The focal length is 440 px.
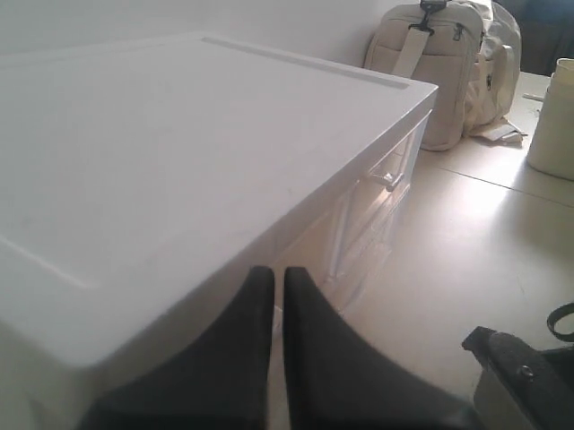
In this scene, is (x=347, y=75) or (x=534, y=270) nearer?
(x=347, y=75)

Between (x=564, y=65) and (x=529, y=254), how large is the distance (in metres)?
0.538

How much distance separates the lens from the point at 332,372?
6.4 cm

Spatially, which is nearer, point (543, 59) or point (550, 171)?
point (550, 171)

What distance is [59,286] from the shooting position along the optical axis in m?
0.123

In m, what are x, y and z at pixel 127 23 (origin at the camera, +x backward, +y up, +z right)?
(-0.413, 0.159, -0.146)

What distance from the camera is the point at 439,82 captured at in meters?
0.949

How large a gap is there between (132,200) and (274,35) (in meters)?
0.532

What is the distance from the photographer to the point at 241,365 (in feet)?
0.219

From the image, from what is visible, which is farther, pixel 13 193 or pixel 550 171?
pixel 550 171

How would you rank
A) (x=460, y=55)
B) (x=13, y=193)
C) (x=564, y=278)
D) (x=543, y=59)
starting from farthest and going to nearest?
(x=543, y=59), (x=460, y=55), (x=564, y=278), (x=13, y=193)

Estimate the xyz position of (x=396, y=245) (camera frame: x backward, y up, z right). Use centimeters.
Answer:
(-61.2, -7.0, 15.4)

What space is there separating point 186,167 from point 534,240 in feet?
2.043

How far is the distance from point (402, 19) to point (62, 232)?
970mm

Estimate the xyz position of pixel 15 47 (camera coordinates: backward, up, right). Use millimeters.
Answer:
(-330, 110, -200)

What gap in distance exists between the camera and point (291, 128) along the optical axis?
257 mm

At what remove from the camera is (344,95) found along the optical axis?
1.087 ft

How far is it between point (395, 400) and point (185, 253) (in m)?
0.099

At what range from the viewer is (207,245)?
0.146 metres

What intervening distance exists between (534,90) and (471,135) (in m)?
0.854

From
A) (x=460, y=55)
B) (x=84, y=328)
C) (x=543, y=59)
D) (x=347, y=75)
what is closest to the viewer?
(x=84, y=328)

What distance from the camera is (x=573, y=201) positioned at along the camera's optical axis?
0.808 meters

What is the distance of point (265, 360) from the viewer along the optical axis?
0.074 meters
